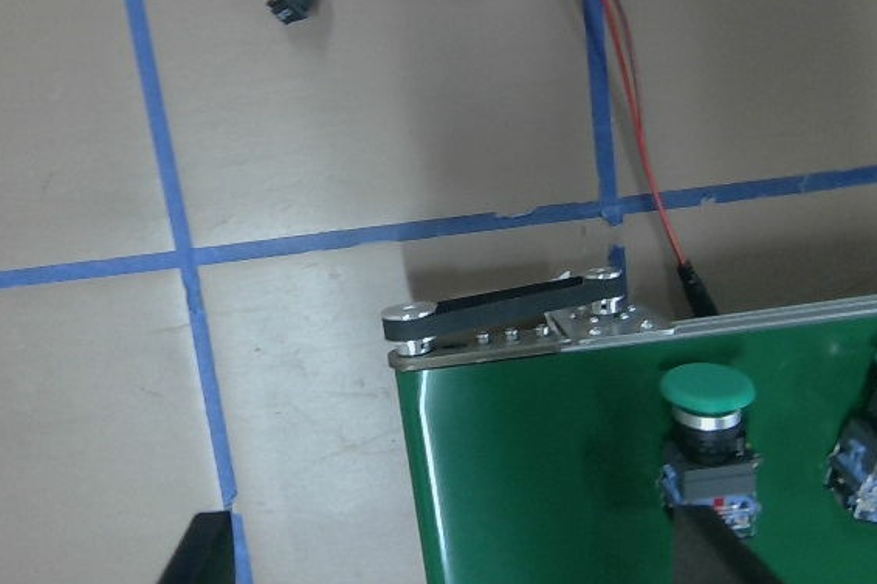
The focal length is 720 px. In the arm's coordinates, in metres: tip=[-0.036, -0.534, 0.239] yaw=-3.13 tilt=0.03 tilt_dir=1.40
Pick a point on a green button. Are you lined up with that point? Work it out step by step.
Green button: at (699, 388)
Spot straight below the gripper: (422, 335)
Error right in the picture ≈ 0.123 m
Error up in the picture ≈ -0.021 m
Picture right, in the arm's axes = (cos(yaw), sin(yaw)) = (cos(-3.13), sin(-3.13)) = (-1.000, -0.012)
Picture up, in the arm's axes = (-sin(yaw), cos(yaw)) = (0.012, -1.000)
Move = error right × picture right + error up × picture up = 0.123 × (-1.000, -0.012) + (-0.021) × (0.012, -1.000) = (-0.123, 0.020) m
Target = tip + move = (-0.036, -0.534) + (-0.123, 0.020) = (-0.159, -0.514) m
Length of the move = √((-0.123)² + 0.020²) = 0.125 m
Lined up (within 0.02 m)? 0.125 ≥ 0.02, so no
